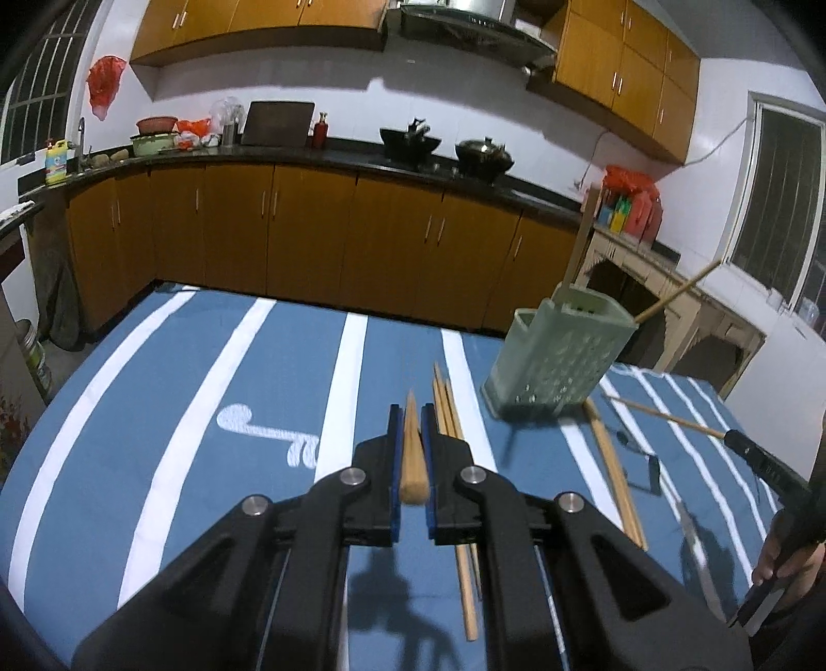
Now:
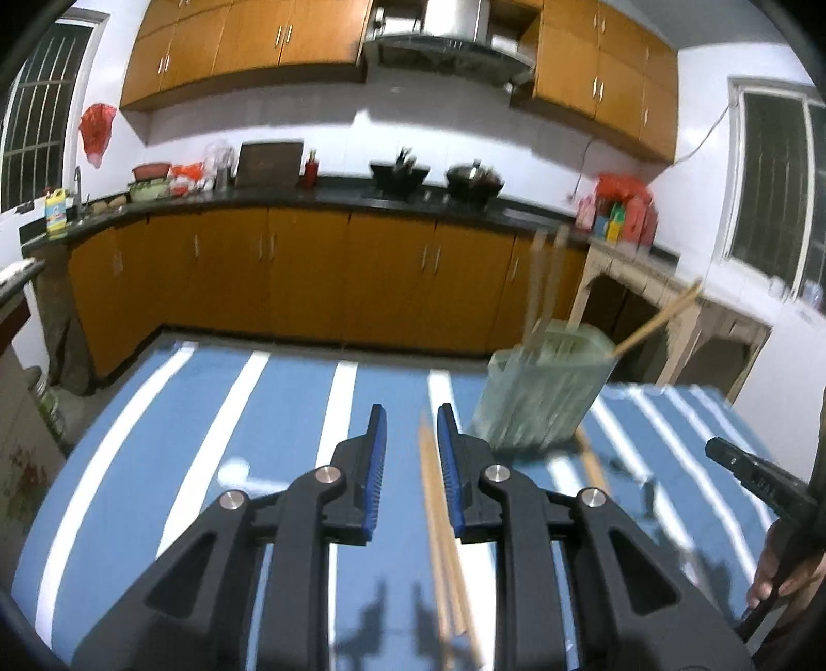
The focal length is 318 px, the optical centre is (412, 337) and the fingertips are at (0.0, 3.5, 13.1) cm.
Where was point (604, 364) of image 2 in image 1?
[627, 327]
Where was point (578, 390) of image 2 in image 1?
[597, 355]
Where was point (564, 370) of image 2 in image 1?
[587, 328]
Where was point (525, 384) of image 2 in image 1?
[551, 337]
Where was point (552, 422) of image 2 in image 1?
[567, 387]
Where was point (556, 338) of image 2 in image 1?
[578, 298]
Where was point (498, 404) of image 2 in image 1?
[521, 359]
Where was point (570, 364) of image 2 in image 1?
[595, 321]
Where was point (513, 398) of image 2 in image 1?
[538, 351]
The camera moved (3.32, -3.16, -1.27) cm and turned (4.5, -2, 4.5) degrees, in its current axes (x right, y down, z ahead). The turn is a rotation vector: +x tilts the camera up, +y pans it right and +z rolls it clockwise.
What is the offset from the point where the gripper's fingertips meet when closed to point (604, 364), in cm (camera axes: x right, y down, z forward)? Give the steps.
Match in image 1: (627, 327)
Lens distortion: too large to triangulate
Estimated depth ≈ 28.4 cm
Right of the camera ≈ 19.8 cm
Down from the camera ≈ 2.9 cm
Offset = (right, down, depth) − fingertips = (19.8, 2.9, 28.4) − (0.0, 3.5, 13.1) = (19.8, -0.6, 15.3) cm
Between the fingers? no
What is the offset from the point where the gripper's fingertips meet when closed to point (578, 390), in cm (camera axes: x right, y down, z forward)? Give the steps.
Match in image 1: (597, 355)
Lens distortion: too large to triangulate
Estimated depth ≈ 29.9 cm
Right of the camera ≈ 17.6 cm
Down from the camera ≈ 5.6 cm
Offset = (right, down, depth) − fingertips = (17.6, 5.6, 29.9) − (0.0, 3.5, 13.1) = (17.6, 2.1, 16.8) cm
Between the fingers? no
